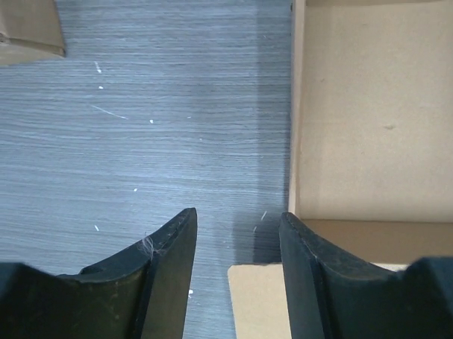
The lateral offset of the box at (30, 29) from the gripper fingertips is 15.9 cm left.
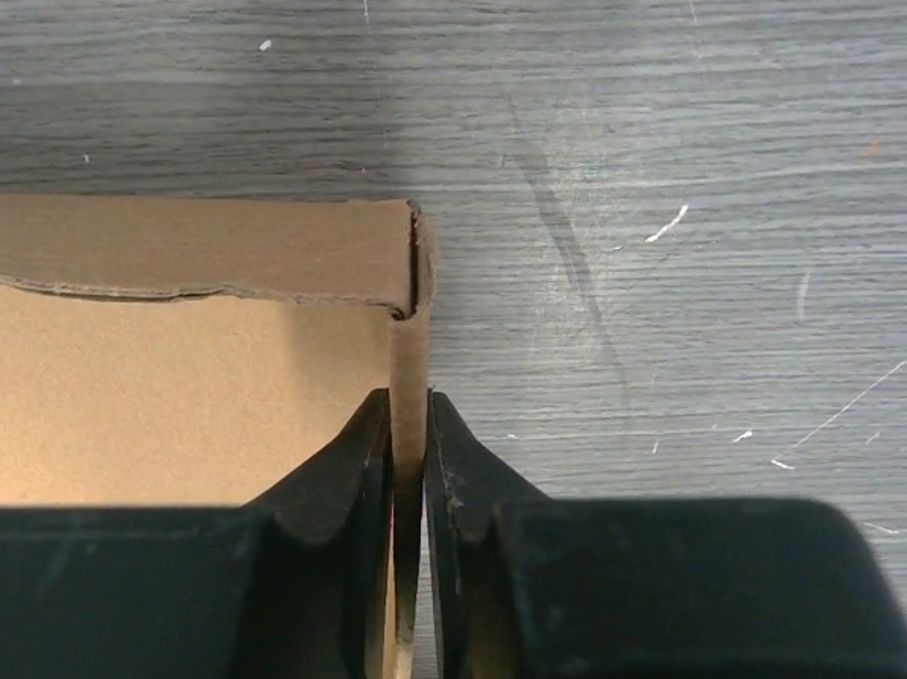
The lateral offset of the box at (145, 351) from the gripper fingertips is 7.0 cm left.
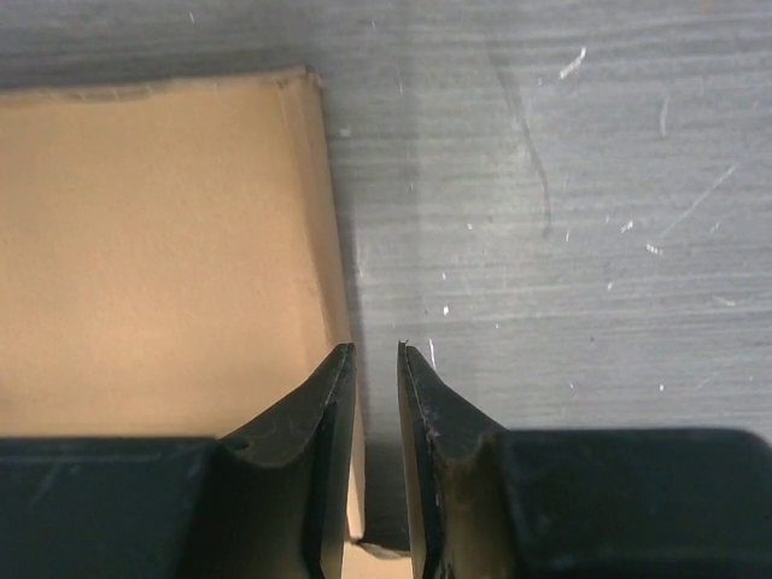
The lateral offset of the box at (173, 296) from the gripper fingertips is 9.2 cm left.
